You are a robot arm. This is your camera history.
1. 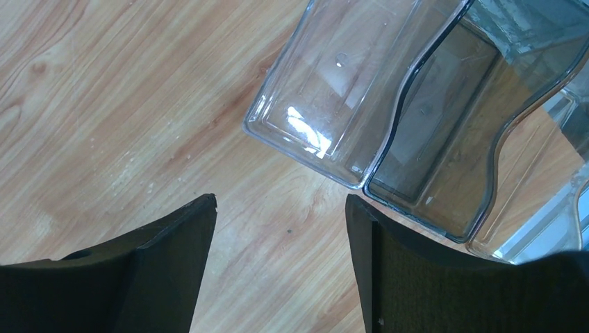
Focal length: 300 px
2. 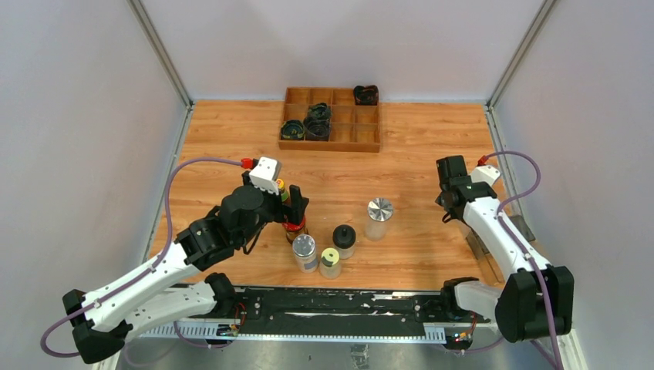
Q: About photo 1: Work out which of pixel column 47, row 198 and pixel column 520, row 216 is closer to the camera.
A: pixel column 47, row 198
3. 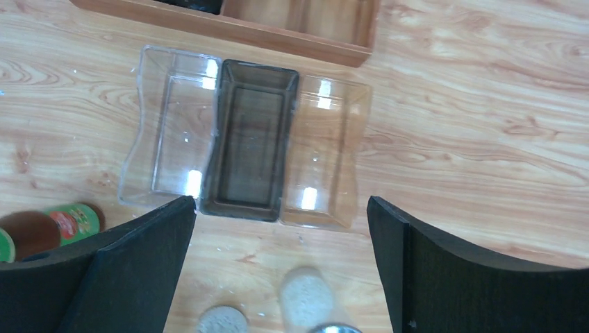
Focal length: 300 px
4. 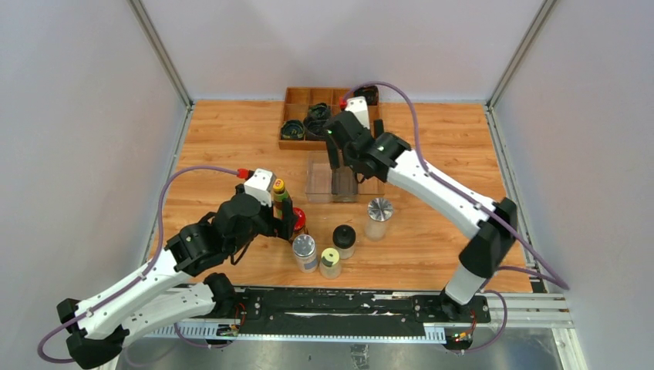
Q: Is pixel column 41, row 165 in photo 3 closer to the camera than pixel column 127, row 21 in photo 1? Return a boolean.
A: false
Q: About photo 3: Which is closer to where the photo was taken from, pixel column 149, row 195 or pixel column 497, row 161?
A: pixel column 149, row 195
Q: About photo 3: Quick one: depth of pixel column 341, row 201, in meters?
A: 0.382 m
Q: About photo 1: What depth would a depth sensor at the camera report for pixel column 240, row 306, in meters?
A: 0.253 m
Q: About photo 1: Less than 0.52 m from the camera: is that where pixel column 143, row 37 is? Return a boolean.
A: true
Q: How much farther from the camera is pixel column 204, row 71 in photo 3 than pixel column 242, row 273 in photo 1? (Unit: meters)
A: 0.116 m
